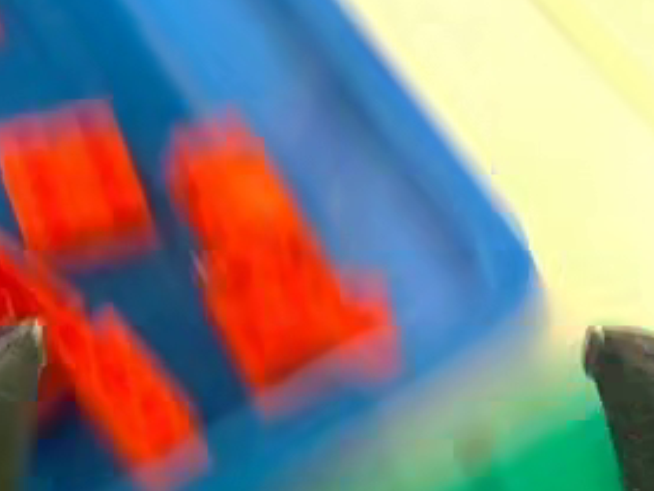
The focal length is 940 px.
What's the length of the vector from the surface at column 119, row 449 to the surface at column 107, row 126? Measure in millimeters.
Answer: 86 mm
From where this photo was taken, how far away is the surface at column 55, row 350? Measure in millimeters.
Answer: 198 mm
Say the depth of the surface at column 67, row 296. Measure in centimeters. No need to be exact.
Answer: 21 cm
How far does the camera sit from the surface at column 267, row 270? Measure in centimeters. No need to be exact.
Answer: 21 cm
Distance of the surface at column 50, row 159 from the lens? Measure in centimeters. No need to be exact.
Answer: 22 cm
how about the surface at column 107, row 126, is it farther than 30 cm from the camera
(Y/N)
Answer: N
